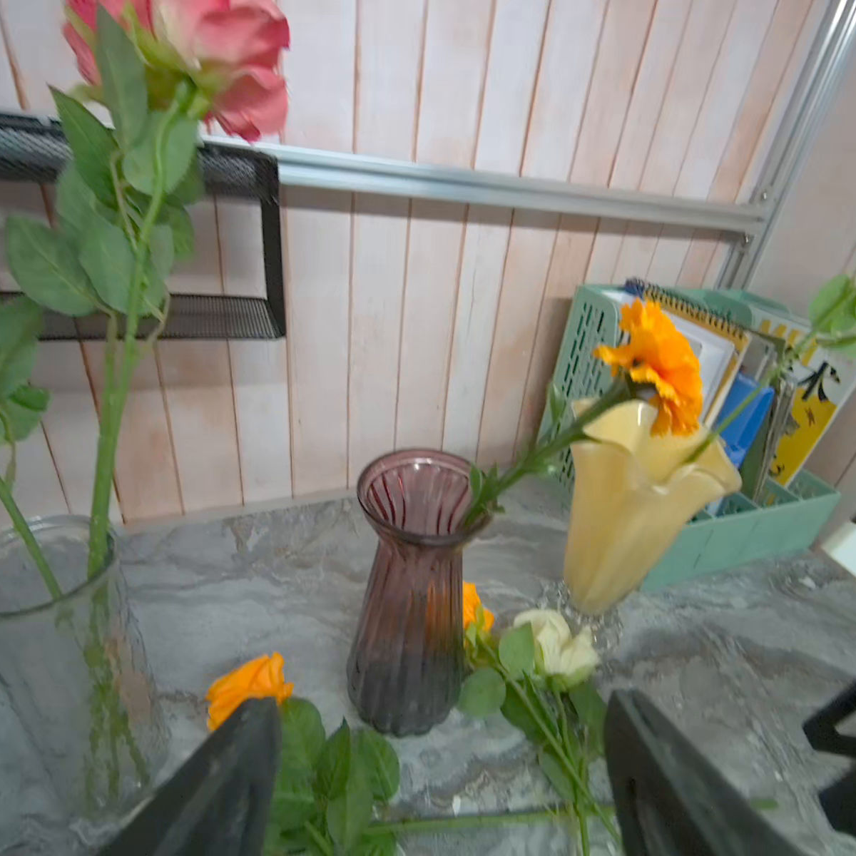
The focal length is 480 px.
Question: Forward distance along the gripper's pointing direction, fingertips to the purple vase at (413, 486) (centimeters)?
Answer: I'd say 24.2 cm.

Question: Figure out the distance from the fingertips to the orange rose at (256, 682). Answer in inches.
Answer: roughly 13.3 in

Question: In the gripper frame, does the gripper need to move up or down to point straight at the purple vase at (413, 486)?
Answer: Move the gripper down.

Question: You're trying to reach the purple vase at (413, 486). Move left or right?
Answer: left

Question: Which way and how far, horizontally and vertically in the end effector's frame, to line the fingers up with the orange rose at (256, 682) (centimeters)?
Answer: You'd move 14.3 cm to the left and 23.8 cm down.

